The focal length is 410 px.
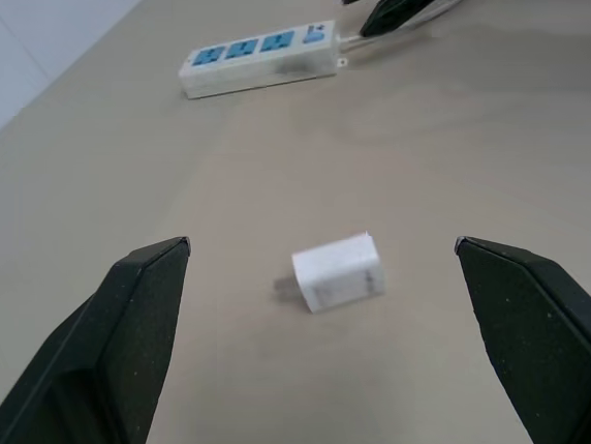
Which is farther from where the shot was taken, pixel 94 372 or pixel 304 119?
pixel 304 119

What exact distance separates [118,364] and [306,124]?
0.30 metres

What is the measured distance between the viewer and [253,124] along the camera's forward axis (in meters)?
0.36

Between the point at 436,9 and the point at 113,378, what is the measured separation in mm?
432

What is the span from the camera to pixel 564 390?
0.07 m

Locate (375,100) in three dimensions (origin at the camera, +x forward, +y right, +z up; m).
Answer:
(0.335, 0.065, 0.099)

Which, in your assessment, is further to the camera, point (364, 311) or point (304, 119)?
point (304, 119)

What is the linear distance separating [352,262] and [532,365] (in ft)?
0.42

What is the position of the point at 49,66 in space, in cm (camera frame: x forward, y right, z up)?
(60.0, -37.3, 23.5)

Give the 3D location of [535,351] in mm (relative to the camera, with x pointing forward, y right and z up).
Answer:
(73, 42, -23)

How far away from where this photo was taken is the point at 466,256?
0.333 feet

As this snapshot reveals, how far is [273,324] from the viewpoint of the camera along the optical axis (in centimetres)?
22.3

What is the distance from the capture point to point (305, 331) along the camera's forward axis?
21.6 cm

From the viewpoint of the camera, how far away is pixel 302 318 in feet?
0.73

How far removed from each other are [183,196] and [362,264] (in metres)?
0.18

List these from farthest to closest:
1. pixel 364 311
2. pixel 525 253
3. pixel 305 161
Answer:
pixel 305 161
pixel 364 311
pixel 525 253

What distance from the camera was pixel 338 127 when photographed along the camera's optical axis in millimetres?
327

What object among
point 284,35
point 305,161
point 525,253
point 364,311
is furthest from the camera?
point 284,35

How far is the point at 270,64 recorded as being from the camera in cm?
38.2

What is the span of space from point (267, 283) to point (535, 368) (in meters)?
0.18

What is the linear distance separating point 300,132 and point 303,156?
0.03 meters

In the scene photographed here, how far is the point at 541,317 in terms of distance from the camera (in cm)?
7.0

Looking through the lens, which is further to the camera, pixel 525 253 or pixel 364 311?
pixel 364 311
